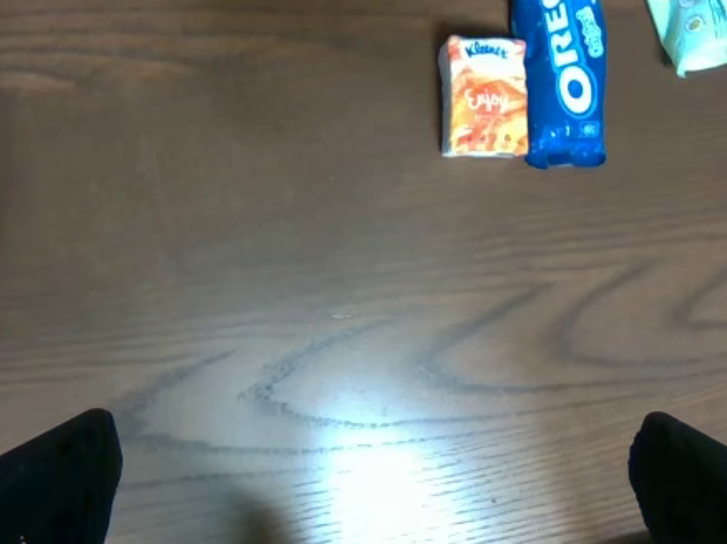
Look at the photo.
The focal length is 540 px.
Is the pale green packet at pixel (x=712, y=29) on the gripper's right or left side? I'm going with right.
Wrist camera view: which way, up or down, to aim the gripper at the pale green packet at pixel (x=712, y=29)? Camera frame says up.
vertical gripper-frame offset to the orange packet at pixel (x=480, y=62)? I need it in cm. You need 3.1 cm up.
